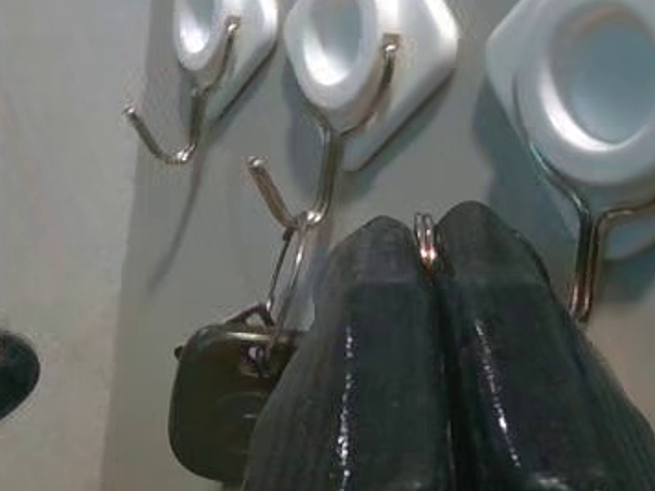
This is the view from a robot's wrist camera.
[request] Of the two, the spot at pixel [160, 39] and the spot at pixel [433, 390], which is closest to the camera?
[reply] the spot at pixel [433, 390]
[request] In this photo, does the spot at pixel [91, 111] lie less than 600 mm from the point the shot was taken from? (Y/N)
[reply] Y
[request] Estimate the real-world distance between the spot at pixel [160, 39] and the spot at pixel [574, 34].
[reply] 153 mm
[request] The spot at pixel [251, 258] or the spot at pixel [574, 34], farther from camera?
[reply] the spot at pixel [251, 258]
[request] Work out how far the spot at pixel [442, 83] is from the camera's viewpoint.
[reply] 135 mm
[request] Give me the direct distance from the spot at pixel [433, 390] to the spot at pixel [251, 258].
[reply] 125 mm
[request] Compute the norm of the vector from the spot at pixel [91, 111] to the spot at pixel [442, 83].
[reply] 177 mm
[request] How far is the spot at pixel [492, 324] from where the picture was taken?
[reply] 68 mm
